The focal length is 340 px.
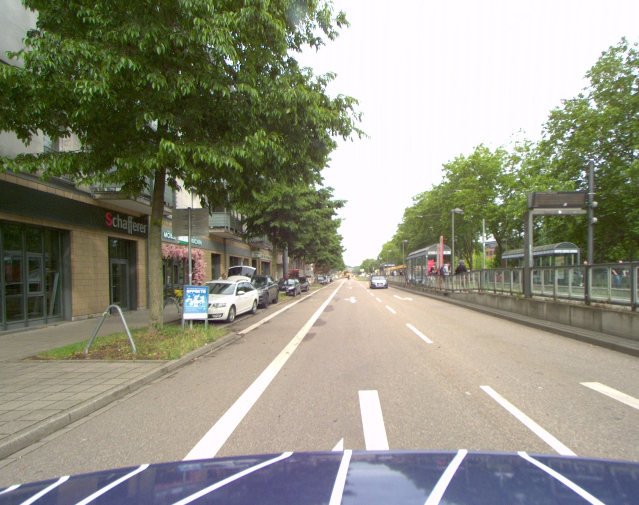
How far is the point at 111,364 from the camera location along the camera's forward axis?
6607 millimetres

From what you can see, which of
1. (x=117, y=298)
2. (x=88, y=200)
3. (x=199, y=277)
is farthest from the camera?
(x=199, y=277)

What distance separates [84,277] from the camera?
40.0 ft

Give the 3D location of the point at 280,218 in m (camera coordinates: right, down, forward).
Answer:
(-2.79, -2.43, 25.75)

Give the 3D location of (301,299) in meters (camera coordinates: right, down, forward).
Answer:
(-1.17, 3.44, 24.73)

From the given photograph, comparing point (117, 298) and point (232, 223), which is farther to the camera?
point (232, 223)

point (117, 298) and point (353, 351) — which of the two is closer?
point (353, 351)

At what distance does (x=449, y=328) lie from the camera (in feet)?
31.3

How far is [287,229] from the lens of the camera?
2160 cm

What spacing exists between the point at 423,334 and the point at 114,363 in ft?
23.1

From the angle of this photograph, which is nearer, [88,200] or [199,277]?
[88,200]

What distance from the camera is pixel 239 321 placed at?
13182 millimetres

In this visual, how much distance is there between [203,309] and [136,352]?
2.28 meters

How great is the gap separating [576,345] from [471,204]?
119ft

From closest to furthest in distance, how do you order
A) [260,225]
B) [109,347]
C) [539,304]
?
[109,347] < [539,304] < [260,225]

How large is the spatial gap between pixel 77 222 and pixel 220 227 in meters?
10.4

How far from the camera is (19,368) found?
6.51m

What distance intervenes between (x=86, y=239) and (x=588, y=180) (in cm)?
4371

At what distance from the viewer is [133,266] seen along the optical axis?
1512 cm

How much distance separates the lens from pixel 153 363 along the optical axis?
6.68 metres

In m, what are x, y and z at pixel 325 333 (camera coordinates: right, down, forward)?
(0.22, 2.41, 9.88)

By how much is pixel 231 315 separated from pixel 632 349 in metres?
10.7

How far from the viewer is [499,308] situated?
1132 centimetres
